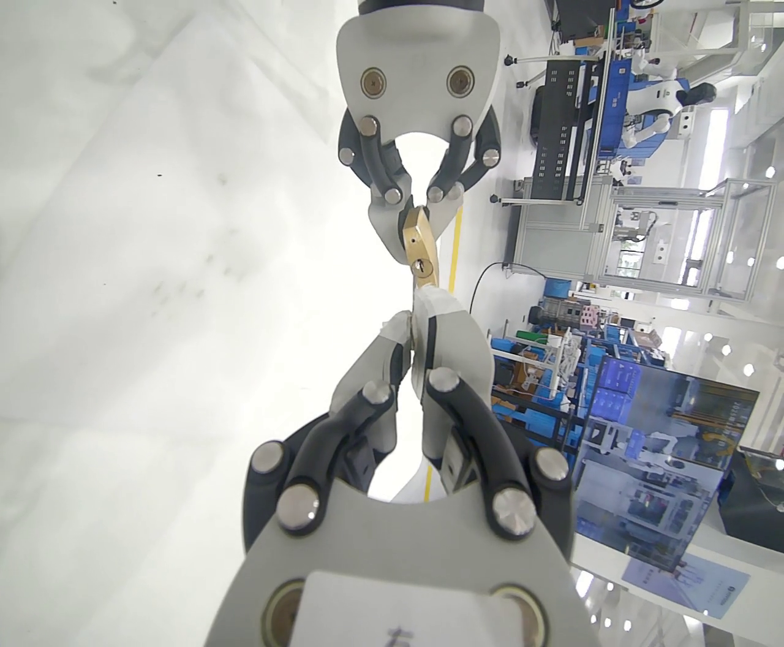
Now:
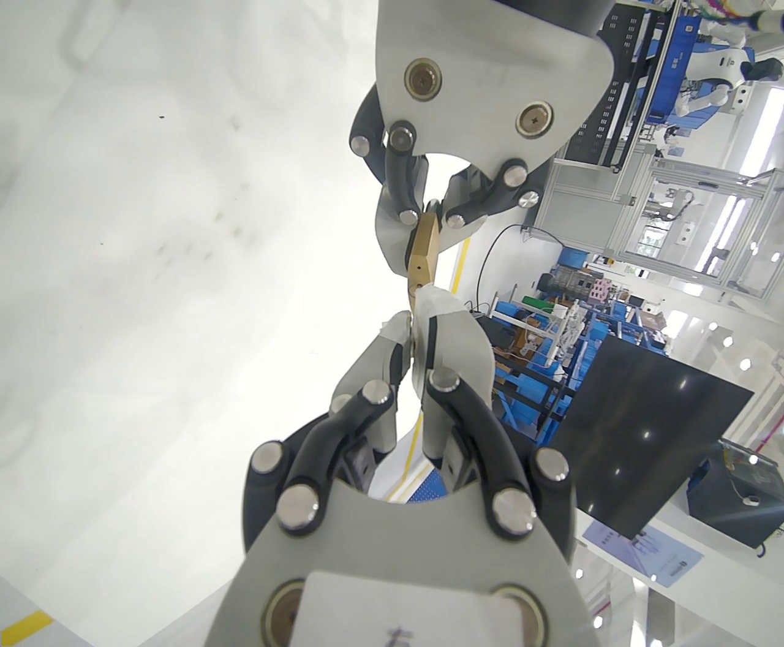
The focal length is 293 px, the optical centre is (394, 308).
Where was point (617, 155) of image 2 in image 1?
[577, 189]
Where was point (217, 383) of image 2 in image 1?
[211, 422]
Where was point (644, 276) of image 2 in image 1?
[630, 298]
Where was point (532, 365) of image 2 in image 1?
[537, 398]
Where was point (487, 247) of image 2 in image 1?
[472, 286]
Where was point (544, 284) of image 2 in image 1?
[535, 317]
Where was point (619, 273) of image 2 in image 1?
[605, 298]
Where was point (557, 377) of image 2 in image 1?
[564, 407]
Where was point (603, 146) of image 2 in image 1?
[563, 183]
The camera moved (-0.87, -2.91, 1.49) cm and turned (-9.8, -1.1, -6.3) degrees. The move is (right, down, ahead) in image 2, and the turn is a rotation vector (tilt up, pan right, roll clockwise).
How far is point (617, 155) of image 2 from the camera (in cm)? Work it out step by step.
In image 1: (577, 189)
Lens distortion: too large to triangulate
Depth by eye ≈ 212.4 cm
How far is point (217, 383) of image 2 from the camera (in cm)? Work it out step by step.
In image 1: (211, 422)
Lens distortion: too large to triangulate
Depth by eye ≈ 26.1 cm
